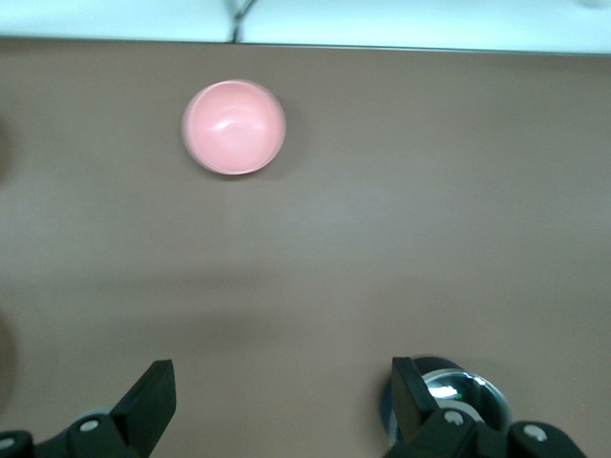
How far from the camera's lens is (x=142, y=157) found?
0.57 m

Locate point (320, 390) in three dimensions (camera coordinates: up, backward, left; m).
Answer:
(-0.250, -0.575, -0.019)

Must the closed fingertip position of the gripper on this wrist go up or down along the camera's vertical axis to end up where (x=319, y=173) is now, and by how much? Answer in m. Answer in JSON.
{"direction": "up", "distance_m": 0.150}

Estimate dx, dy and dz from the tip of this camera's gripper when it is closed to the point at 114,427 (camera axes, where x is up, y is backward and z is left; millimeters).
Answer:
(4, 60, 44)

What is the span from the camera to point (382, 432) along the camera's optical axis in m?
0.58

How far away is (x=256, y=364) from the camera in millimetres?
570

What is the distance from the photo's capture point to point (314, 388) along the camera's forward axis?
22.61 inches

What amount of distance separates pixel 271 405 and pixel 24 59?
25.67 inches

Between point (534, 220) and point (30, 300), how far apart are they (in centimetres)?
79.8

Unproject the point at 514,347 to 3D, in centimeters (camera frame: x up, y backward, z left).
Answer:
(-19.1, -59.5, -33.5)

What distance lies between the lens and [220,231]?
571 millimetres

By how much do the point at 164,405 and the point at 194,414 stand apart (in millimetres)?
489

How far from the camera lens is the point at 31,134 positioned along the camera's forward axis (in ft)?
1.82

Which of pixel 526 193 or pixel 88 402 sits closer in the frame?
pixel 88 402

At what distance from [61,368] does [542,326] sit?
0.76m

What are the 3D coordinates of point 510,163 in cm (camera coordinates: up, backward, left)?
(10.9, -60.0, -33.1)

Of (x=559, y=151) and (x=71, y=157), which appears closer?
(x=71, y=157)

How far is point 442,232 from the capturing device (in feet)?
1.94

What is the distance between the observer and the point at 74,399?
1.806 feet

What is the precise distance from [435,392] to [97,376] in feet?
1.63

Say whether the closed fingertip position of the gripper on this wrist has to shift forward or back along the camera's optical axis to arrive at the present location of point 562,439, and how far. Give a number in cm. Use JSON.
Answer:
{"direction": "back", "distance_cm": 7.1}

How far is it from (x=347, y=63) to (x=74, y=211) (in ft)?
1.59

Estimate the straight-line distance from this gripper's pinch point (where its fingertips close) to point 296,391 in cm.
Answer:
45.1

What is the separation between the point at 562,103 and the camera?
1.991 feet
